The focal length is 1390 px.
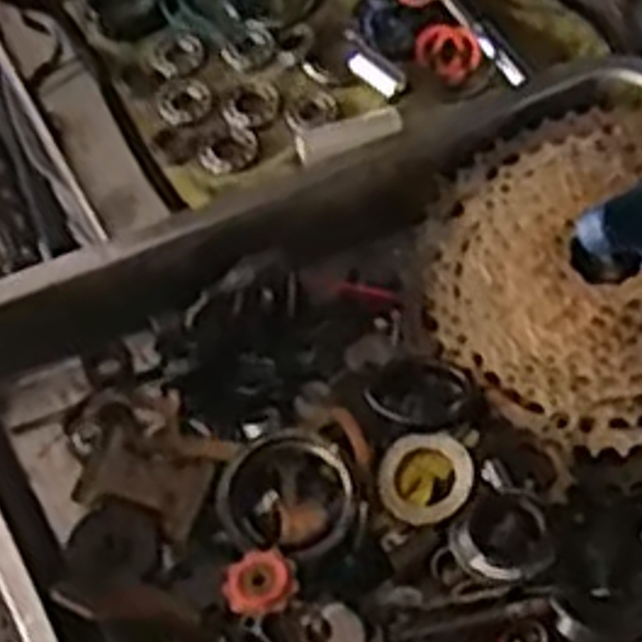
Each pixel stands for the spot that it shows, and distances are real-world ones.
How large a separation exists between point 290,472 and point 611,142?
0.748 feet

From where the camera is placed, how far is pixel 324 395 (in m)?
0.64

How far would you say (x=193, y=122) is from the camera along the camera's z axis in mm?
757

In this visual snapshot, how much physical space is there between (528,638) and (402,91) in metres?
0.32

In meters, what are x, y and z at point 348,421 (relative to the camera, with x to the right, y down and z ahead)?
(0.012, 0.045, 0.616)

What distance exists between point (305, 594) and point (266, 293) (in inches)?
5.73

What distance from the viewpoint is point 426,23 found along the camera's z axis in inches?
29.94

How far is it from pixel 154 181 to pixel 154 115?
1.66 inches

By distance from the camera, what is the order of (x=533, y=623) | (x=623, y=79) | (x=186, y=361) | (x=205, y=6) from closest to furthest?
(x=533, y=623) < (x=186, y=361) < (x=623, y=79) < (x=205, y=6)

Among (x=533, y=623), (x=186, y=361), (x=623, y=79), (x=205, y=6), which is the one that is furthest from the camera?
(x=205, y=6)

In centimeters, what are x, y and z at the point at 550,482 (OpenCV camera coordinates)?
(10.2, 7.1, 60.8)

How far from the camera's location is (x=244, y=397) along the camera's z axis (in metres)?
0.62

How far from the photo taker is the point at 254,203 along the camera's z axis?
66.8 centimetres

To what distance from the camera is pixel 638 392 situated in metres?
0.61

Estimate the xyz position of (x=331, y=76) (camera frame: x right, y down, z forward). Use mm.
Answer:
(6, -131, 765)

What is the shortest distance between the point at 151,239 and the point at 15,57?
0.23 metres

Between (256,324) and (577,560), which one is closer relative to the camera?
(577,560)

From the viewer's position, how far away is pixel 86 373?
0.66 metres

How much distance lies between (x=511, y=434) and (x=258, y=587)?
137mm

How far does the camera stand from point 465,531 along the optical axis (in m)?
0.58

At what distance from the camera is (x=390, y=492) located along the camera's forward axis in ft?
1.99

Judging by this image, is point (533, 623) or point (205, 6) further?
point (205, 6)

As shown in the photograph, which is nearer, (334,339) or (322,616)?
(322,616)
